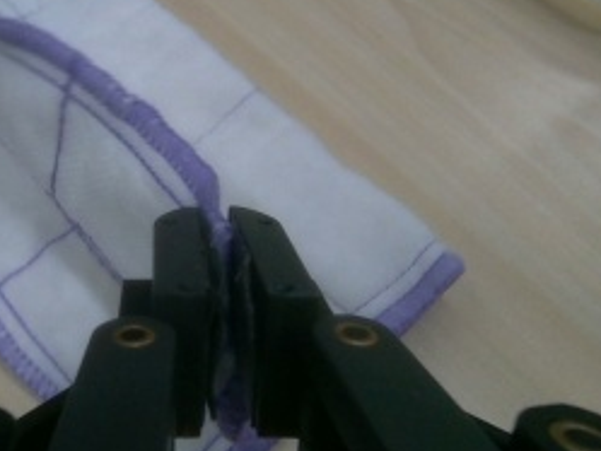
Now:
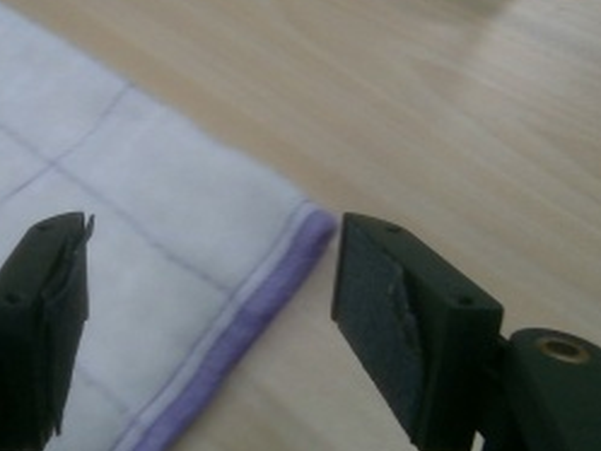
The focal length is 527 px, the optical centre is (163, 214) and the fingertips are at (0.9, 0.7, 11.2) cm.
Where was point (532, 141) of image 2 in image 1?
out of view
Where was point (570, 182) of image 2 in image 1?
out of view
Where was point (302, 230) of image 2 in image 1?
[435, 266]
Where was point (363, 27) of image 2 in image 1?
[499, 71]
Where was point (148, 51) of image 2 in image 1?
[277, 58]
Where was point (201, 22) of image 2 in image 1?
[332, 38]
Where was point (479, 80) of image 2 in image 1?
out of view
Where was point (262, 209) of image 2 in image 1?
[387, 239]
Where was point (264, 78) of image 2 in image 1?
[393, 106]
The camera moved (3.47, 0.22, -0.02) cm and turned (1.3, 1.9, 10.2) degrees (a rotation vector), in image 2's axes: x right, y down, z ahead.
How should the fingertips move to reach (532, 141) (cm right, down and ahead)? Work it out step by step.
In image 1: out of view, so can't triangulate
Estimated depth ≈ 18.4 cm
Right of the camera = (x − centre x) × depth ÷ focal length = (532 − 163) × 18.4 ÷ 527 = 12.9 cm
Down from the camera = (y − centre y) × depth ÷ focal length = (141 − 214) × 18.4 ÷ 527 = -2.5 cm
From the fingertips = (right, down, depth) − fingertips = (12.9, -2.5, 18.4) − (0.9, 0.7, 11.2) = (12.0, -3.2, 7.2) cm
Between the fingers? no
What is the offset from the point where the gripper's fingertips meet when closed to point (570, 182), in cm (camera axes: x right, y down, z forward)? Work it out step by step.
In image 1: out of view, so can't triangulate
Estimated depth ≈ 17.4 cm
Right of the camera ≈ 13.6 cm
Down from the camera ≈ -1.1 cm
From the fingertips = (right, down, depth) − fingertips = (13.6, -1.1, 17.4) − (0.9, 0.7, 11.2) = (12.7, -1.8, 6.2) cm
Between the fingers? no
